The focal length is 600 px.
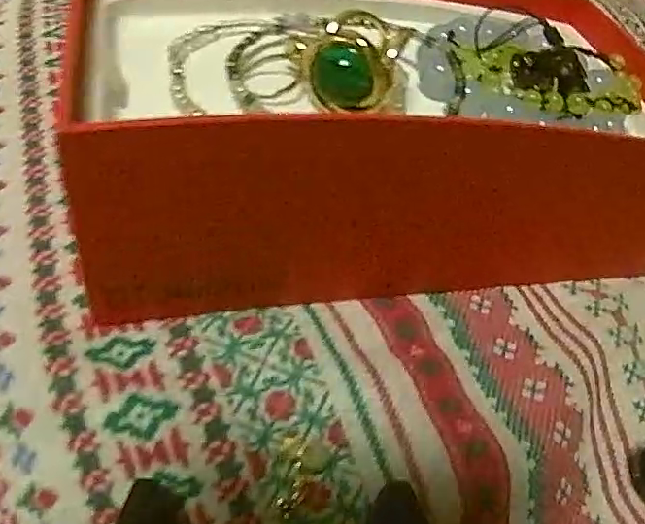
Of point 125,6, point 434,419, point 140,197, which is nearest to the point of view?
point 140,197

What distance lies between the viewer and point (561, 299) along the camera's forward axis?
171 mm

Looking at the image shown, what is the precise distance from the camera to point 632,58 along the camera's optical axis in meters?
0.184

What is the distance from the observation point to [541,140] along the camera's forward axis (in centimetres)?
12.5

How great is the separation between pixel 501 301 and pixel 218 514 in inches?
3.88

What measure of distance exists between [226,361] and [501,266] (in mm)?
79

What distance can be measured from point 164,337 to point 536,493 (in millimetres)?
96

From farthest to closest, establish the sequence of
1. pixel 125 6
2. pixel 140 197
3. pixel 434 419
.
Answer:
pixel 125 6 → pixel 434 419 → pixel 140 197

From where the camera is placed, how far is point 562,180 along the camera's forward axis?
0.137 metres

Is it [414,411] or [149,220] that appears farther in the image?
[414,411]

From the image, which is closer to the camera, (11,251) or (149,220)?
(149,220)

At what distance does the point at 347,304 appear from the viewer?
0.502 ft

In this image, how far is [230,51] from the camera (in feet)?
0.509

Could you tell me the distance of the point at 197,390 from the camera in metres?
0.128

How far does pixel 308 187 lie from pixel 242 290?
0.033 metres

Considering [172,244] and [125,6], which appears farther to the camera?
[125,6]

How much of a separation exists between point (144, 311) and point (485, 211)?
0.275ft

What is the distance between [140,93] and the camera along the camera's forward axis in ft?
0.453

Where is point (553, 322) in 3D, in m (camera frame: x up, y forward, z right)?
(-0.016, 0.164, 0.067)

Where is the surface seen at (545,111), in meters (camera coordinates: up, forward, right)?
(0.044, 0.156, 0.062)

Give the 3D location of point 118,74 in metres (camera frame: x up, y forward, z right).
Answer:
(0.049, 0.141, -0.050)

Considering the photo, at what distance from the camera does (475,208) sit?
0.138 m

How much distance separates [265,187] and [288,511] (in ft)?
0.217
